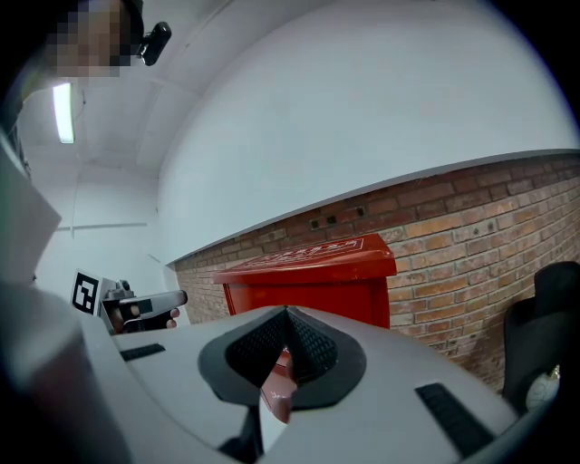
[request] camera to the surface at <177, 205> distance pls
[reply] 1156 mm
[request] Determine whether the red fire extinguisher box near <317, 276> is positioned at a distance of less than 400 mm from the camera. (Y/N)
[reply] Y
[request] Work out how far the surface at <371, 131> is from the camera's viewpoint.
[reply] 349 mm
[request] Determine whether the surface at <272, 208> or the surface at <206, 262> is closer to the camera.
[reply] The surface at <272, 208>
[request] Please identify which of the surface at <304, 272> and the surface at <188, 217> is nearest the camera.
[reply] The surface at <304, 272>
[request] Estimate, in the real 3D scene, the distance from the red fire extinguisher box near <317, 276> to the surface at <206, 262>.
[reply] 1258 mm
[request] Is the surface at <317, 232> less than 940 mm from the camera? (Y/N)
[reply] Y
